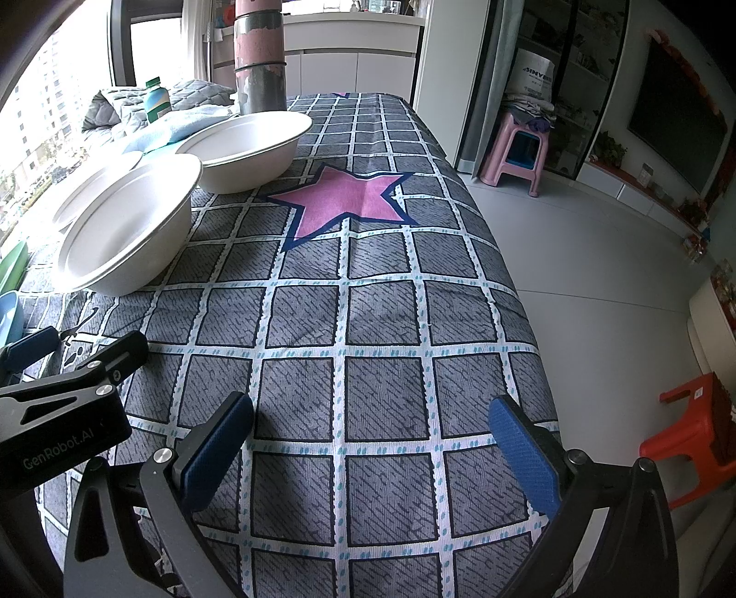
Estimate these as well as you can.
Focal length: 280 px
Estimate how far the pink stool at (520, 152) lies from the spot at pixel (466, 211) in the physical scene. (in m) Just the number. 1.682
The spot at pixel (487, 358) and the spot at pixel (235, 262): how much farther off is the second one? (in m) Just the number. 0.032
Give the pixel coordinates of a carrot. not in view
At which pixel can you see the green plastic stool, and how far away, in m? green plastic stool not found
